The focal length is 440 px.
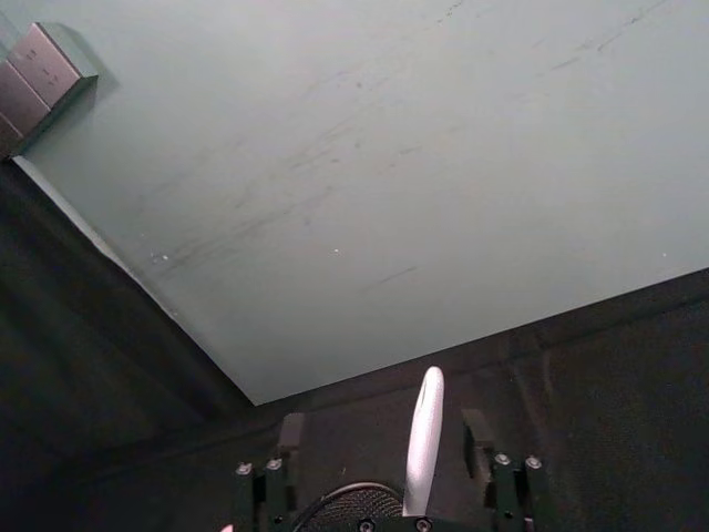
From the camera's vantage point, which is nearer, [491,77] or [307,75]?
[491,77]

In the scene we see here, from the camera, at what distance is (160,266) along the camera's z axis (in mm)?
880

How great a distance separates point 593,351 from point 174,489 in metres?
0.481

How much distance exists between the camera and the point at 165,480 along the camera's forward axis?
54.3 cm

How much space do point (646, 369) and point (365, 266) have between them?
0.517 meters

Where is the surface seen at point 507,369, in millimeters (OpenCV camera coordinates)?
(134, 90, 379)

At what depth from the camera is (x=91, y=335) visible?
85.6 centimetres

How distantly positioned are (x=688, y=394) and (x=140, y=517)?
562mm

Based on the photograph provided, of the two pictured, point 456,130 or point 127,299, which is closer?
point 456,130

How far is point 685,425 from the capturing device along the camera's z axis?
0.880ft

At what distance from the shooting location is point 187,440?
59.5 cm

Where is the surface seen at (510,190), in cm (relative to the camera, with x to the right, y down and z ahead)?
(23.9, -11.7, 66.4)

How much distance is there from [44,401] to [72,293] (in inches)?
8.07

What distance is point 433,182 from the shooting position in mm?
680

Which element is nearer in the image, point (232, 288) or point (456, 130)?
point (456, 130)

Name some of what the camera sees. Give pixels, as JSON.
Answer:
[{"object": "spoon handle", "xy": [421, 438]}]

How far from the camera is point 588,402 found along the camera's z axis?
0.314 m

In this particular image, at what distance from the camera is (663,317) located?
33.5 centimetres
